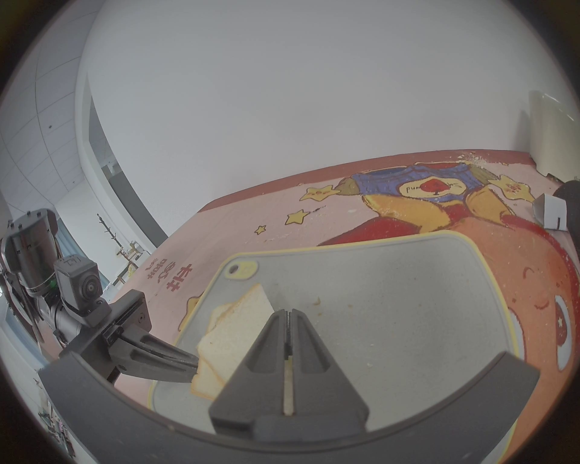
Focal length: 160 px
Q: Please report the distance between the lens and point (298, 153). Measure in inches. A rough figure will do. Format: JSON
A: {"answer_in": 14}
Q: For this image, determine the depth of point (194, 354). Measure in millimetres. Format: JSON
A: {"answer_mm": 99}
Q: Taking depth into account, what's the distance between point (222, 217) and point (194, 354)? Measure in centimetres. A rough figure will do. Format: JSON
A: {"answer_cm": 31}
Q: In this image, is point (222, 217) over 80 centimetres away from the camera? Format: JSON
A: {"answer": false}
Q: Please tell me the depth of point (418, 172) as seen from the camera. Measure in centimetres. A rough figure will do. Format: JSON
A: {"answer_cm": 20}
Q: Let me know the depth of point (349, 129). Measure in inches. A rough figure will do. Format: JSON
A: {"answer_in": 11}
